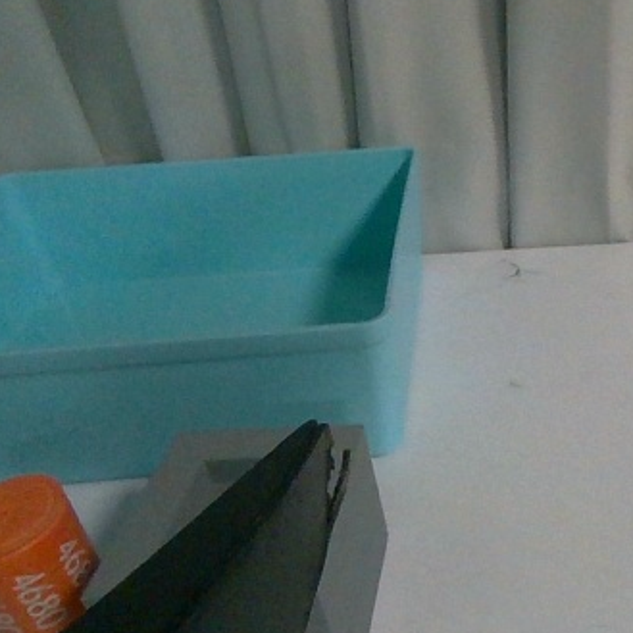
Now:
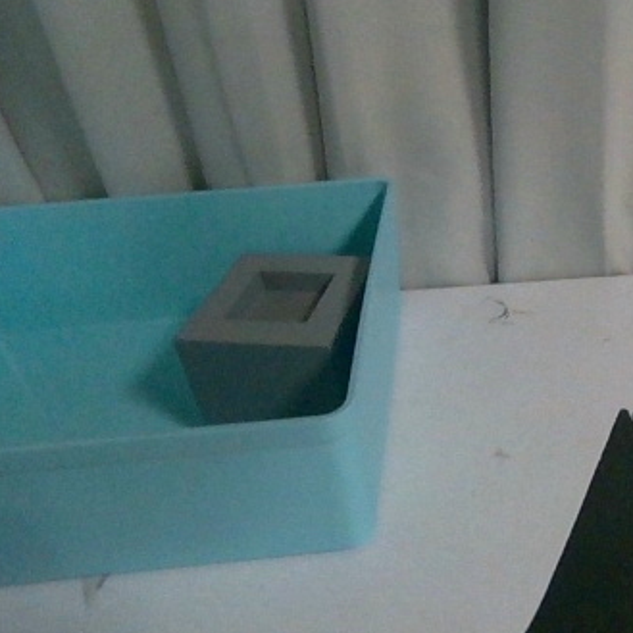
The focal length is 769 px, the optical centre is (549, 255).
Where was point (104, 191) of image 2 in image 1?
[161, 157]
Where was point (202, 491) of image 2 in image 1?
[257, 393]
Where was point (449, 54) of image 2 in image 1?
[471, 35]
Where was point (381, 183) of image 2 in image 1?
[408, 151]
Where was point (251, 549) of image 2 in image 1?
hidden
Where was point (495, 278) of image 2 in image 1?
[508, 243]
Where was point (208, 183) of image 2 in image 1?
[253, 151]
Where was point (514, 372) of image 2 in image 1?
[526, 321]
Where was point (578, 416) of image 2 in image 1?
[583, 356]
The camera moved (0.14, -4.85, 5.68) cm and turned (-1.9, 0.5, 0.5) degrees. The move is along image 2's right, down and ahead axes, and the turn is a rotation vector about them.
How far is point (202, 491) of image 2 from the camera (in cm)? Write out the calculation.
In image 1: (257, 393)
Lens distortion: small
Without the rotation = (257, 393) rotated by (1.9, -0.5, -0.5) degrees = (252, 370)
Parallax in y = 370 - 491 = -121 px
Pixels from centre = 370 - 255 = 115 px
Depth = (focal length * move down - pixels from centre * move ahead) / parallax = (769 * (-4.85) - 115 * 5.68) / (-121) = (-3729.65 - 653.2) / (-121) = -4382.85 / (-121) = 36.2 cm
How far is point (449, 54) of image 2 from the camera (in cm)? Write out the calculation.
In image 1: (471, 35)
Lens distortion: small
Without the rotation = (471, 35) rotated by (1.9, -0.5, -0.5) degrees = (461, 8)
Parallax in y = 8 - 54 = -46 px
Pixels from centre = 8 - 255 = -247 px
Depth = (focal length * move down - pixels from centre * move ahead) / parallax = (769 * (-4.85) - (-247) * 5.68) / (-46) = (-3729.65 - (-1402.96)) / (-46) = -2326.69 / (-46) = 50.6 cm
